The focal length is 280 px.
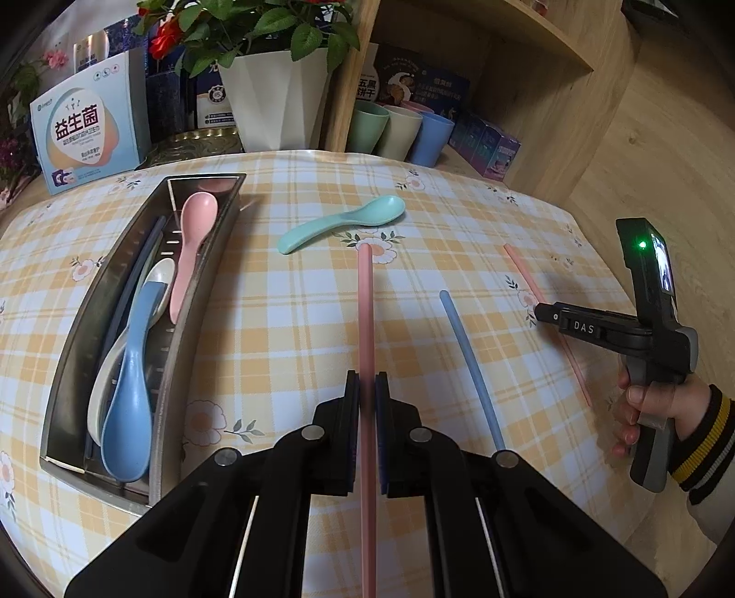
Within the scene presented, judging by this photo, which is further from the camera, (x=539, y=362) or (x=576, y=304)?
(x=576, y=304)

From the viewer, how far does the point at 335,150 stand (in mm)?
357

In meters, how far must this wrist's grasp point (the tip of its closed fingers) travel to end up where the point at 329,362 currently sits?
0.060

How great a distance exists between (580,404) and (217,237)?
35.3cm

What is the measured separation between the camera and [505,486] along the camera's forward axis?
0.053 m

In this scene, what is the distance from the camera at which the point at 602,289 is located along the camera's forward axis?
355 millimetres

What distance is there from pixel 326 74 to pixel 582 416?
501 millimetres

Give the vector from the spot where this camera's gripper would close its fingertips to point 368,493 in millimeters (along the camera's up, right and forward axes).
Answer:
(-49, 1, -25)

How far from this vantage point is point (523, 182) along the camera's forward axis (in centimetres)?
50.6

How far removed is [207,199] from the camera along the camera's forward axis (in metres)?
0.234

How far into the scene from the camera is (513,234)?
36.1 cm

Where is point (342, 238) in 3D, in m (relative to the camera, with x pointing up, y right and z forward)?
(0.064, -0.023, 0.265)

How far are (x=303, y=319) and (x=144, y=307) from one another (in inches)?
4.65

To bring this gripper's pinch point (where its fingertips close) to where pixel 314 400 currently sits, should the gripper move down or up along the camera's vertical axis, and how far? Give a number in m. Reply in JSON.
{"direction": "down", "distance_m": 0.024}

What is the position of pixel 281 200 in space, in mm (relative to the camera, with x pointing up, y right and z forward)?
(116, -93, 288)

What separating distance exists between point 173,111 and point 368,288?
594 millimetres

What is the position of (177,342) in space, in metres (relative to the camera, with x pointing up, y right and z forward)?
(-0.019, -0.102, 0.127)

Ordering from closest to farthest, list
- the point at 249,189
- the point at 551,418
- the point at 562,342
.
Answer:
the point at 551,418
the point at 562,342
the point at 249,189

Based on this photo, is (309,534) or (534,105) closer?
(309,534)

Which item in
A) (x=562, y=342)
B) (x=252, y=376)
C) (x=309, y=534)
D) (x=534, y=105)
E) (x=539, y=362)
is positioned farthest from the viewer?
(x=534, y=105)

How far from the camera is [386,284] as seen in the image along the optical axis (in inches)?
9.48

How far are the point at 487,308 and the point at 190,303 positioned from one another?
24.4 cm

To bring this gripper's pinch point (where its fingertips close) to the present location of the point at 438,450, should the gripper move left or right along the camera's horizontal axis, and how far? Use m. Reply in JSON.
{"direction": "right", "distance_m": 0.021}

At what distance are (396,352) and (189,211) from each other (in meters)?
0.228

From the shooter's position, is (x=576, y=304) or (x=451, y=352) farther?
(x=576, y=304)

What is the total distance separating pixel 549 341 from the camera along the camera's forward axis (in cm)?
24.4

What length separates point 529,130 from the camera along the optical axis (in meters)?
0.450
